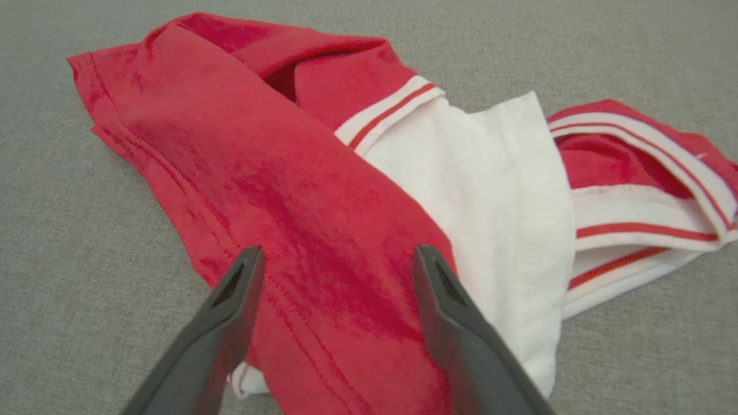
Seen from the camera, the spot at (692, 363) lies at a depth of 0.144 m.
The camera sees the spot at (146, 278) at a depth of 0.163 m.
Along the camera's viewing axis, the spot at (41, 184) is 0.194 m out.
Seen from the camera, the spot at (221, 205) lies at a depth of 0.144 m.
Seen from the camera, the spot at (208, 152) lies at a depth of 0.148 m.
